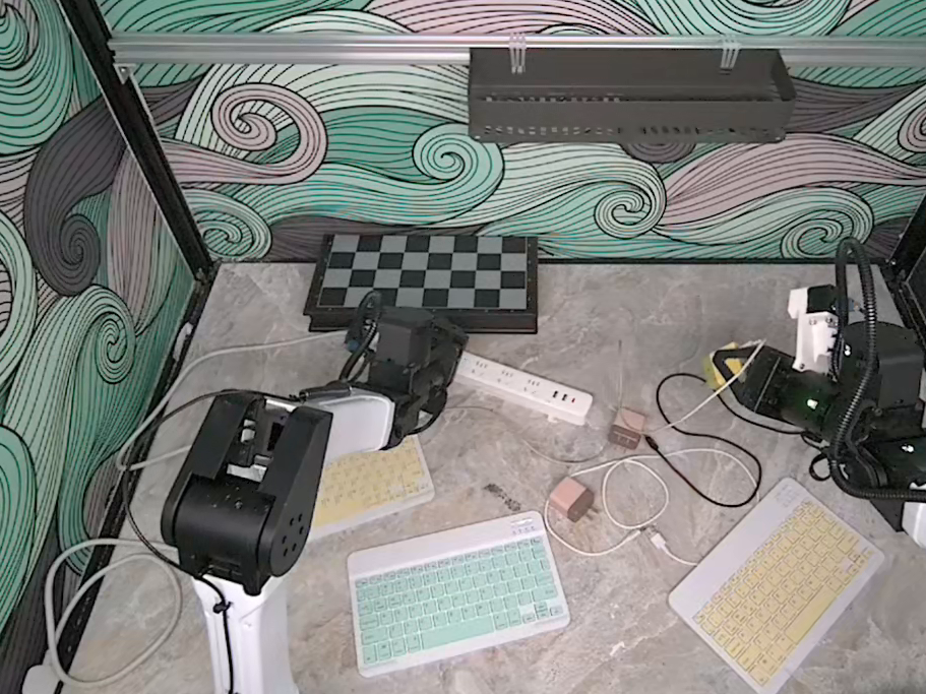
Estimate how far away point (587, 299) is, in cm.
119.6
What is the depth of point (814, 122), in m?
1.07
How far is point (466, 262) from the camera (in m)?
1.19
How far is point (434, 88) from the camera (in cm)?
103.6
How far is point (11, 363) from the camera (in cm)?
82.1
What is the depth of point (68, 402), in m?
0.92
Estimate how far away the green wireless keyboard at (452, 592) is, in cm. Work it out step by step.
Edges: (438, 530), (466, 654)
Real span ≈ 14.7 cm
Span in the image = √((466 − 438)² + (654 − 530)²) = 127 px
Focal length ≈ 740 px
Distance = focal length × real span ÷ span in the image = 740 × 14.7 ÷ 127 = 85.7 cm
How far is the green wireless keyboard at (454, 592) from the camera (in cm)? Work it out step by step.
Edges: (351, 616), (557, 569)
Real span ≈ 24.9 cm
Span in the image = √((557 − 351)² + (616 − 569)²) = 211 px
Distance = focal length × real span ÷ span in the image = 740 × 24.9 ÷ 211 = 87.3 cm
